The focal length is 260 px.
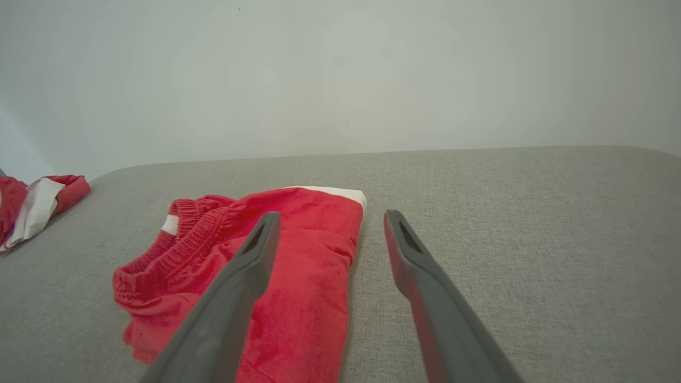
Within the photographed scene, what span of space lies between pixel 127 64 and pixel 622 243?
3.095ft

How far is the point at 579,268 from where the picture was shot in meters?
0.19

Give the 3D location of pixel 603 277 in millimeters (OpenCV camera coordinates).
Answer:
(195, 50, 184)

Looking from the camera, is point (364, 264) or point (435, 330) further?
point (364, 264)

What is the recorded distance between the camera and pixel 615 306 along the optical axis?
0.17m

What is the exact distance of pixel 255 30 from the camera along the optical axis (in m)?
0.52

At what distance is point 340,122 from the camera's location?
23.12 inches

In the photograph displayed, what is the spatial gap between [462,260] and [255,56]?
56.9 centimetres

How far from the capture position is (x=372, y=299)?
0.649 feet

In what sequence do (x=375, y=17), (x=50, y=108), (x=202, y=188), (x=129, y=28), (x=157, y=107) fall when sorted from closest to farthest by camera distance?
1. (x=202, y=188)
2. (x=375, y=17)
3. (x=129, y=28)
4. (x=157, y=107)
5. (x=50, y=108)

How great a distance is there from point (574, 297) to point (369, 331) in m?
0.15

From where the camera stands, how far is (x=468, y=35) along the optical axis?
1.471ft

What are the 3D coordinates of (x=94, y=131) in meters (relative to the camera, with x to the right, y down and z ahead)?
(-0.739, -0.241, 0.758)

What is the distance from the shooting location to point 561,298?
0.582ft

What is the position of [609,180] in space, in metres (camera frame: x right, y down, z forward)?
(0.303, -0.034, 0.278)

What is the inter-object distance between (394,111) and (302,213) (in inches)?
16.24

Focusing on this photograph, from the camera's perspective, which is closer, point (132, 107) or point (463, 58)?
point (463, 58)

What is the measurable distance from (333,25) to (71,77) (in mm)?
742

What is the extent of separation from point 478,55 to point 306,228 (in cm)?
47.5

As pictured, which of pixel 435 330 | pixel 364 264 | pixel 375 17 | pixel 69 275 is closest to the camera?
pixel 435 330

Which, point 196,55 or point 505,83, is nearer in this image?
point 505,83

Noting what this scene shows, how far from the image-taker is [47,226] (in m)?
0.38

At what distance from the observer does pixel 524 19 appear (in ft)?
1.38
